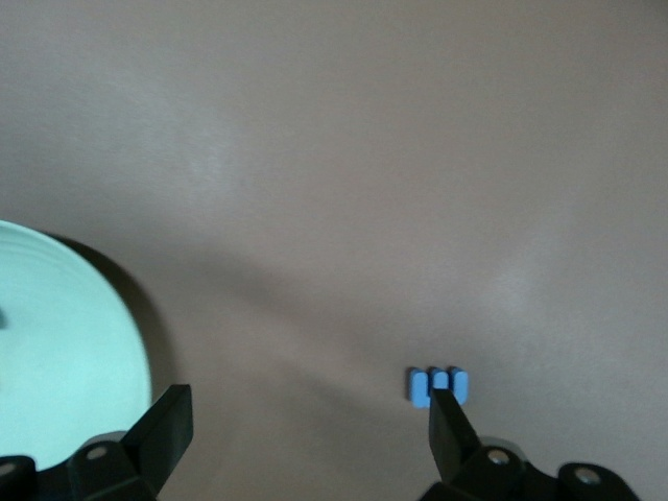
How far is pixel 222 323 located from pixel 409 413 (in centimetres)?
13.8

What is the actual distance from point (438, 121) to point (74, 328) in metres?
0.265

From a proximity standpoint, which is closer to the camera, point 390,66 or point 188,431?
point 188,431

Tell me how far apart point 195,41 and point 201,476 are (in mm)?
278

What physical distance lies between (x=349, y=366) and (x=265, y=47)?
212mm

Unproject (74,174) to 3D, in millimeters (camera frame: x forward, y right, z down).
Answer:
(247, -162, -50)

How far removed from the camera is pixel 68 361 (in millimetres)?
248

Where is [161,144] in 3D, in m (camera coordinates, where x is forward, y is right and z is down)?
(0.251, -0.110, -0.069)

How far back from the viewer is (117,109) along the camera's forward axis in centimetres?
24.8

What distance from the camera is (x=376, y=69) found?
260mm

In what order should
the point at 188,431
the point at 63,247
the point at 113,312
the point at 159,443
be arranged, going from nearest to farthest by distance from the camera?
1. the point at 159,443
2. the point at 188,431
3. the point at 63,247
4. the point at 113,312

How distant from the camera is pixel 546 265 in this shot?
276 mm

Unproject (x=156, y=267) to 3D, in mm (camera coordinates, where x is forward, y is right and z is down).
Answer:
(254, -114, 8)

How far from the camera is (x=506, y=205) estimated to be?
271 mm

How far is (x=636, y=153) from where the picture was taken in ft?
0.910

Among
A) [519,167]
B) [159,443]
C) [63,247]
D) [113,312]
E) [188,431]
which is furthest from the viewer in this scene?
[519,167]

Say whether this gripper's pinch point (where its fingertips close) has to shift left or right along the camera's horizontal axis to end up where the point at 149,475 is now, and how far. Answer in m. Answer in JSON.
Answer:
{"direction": "left", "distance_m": 0.044}

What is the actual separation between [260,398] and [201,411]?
1.51 inches

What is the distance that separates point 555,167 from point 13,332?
36.3cm

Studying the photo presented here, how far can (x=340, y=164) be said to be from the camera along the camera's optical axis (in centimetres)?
26.1

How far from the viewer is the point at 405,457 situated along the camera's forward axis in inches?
10.77

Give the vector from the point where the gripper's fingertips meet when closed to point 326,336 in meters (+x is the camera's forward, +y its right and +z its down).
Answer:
(0.101, 0.003, -0.009)

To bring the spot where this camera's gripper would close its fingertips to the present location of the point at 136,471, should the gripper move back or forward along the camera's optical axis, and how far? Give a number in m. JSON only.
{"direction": "back", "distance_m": 0.054}

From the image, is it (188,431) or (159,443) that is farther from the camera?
(188,431)

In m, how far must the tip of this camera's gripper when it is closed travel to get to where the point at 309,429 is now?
0.116

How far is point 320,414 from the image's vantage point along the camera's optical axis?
0.877 ft
